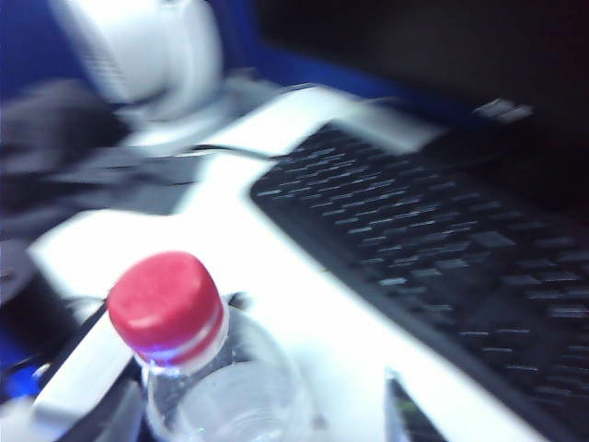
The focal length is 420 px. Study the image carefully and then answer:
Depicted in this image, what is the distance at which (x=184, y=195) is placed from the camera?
53.5 centimetres

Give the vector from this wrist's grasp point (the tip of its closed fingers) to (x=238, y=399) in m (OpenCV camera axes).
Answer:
(-0.013, 0.028, 0.057)

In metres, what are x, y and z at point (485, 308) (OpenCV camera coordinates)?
(0.143, 0.068, 0.325)

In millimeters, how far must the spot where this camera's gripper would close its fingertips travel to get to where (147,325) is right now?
44

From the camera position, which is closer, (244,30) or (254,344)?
(254,344)

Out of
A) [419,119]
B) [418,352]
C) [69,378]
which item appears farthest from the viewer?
[419,119]

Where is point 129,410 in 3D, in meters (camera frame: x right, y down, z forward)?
(-0.036, 0.041, 0.090)

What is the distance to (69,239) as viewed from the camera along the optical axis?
52.4 cm

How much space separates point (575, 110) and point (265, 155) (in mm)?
383

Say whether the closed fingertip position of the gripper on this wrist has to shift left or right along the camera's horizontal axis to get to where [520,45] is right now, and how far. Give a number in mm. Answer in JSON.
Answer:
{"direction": "right", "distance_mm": 145}

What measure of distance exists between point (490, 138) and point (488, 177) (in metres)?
0.039

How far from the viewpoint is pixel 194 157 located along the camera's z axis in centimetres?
59.6

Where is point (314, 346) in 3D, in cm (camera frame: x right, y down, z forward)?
(1.2, 10.8, 35.6)

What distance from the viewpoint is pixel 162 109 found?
2.184 feet

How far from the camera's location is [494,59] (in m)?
0.278

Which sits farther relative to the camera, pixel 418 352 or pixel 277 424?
pixel 418 352

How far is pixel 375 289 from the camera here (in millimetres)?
362

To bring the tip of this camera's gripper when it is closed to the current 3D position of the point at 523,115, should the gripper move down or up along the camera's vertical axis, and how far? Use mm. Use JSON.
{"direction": "up", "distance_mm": 108}

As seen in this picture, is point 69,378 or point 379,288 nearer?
point 69,378

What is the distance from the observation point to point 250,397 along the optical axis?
0.509ft

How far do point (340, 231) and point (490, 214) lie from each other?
136 millimetres

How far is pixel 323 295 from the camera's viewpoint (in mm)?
391

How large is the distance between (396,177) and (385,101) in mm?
188

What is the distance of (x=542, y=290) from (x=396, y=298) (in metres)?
0.109

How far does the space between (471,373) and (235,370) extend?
0.221 m

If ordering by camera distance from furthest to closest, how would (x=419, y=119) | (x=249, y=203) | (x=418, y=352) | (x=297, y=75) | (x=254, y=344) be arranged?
(x=297, y=75)
(x=419, y=119)
(x=249, y=203)
(x=418, y=352)
(x=254, y=344)

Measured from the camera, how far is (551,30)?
9.44 inches
